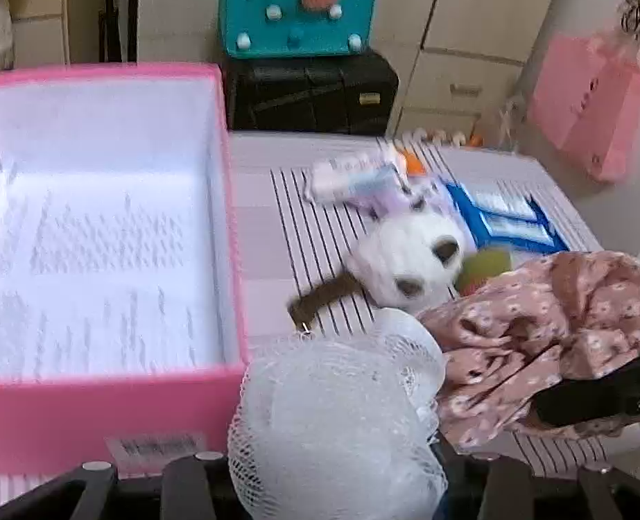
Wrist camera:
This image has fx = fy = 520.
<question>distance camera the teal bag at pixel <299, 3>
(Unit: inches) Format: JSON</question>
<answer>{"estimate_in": 35.6}</answer>
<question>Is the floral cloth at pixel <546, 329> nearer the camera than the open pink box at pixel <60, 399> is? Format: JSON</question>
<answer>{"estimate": true}</answer>
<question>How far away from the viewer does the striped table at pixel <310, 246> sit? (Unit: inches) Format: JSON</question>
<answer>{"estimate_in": 16.8}</answer>
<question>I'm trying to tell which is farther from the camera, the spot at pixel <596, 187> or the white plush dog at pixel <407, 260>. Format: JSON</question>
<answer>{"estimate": "spot at pixel <596, 187>"}</answer>
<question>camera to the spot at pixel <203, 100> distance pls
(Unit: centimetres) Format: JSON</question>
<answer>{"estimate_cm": 40.5}</answer>
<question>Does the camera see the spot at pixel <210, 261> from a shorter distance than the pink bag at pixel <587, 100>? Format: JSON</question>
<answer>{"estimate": true}</answer>
